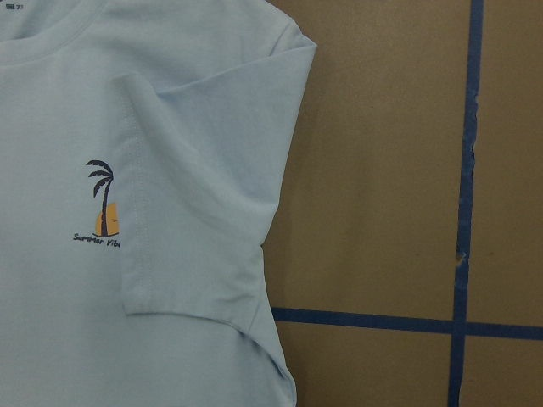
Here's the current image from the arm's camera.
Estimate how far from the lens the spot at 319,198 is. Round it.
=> Close to 30 centimetres.
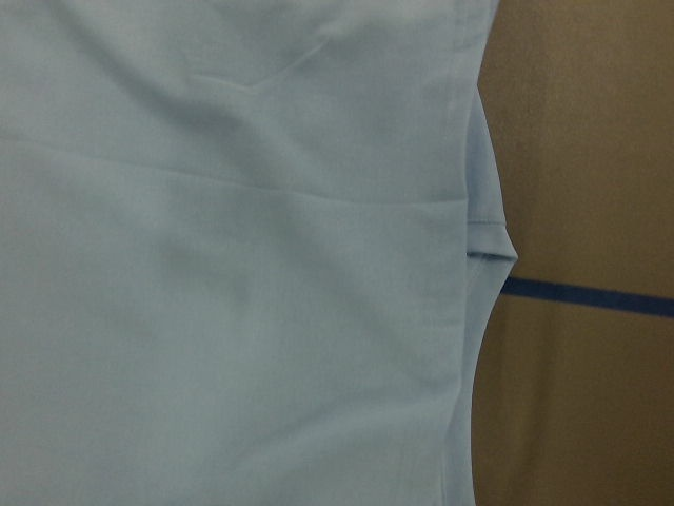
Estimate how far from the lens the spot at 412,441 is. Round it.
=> Close to 25 centimetres.
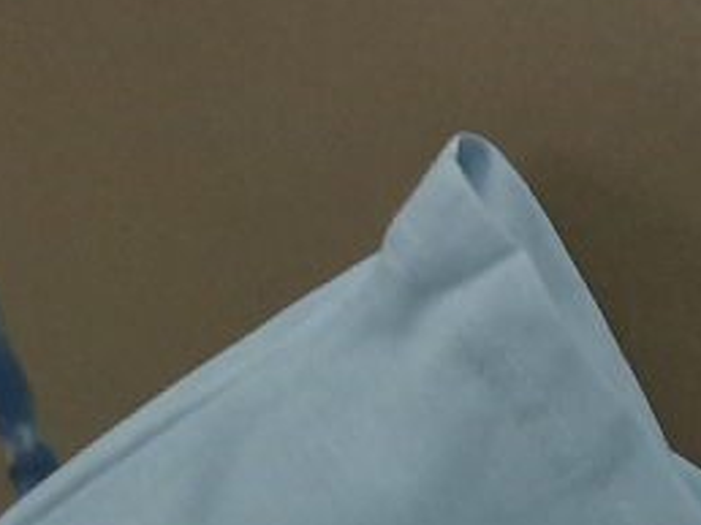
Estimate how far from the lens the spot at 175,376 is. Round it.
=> Close to 25 centimetres.
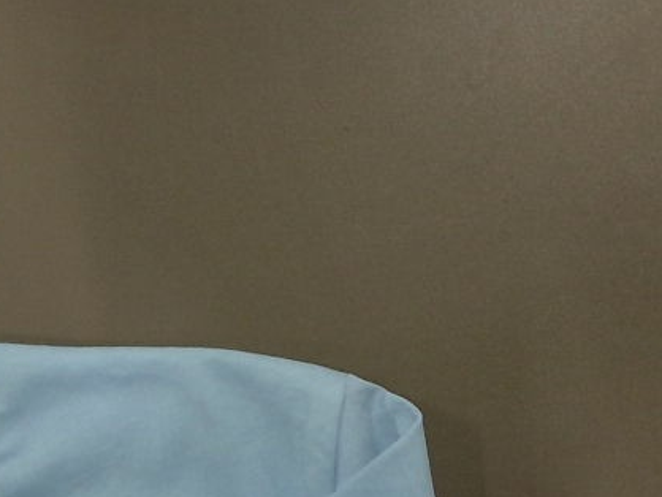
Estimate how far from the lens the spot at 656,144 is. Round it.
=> Close to 24 centimetres.
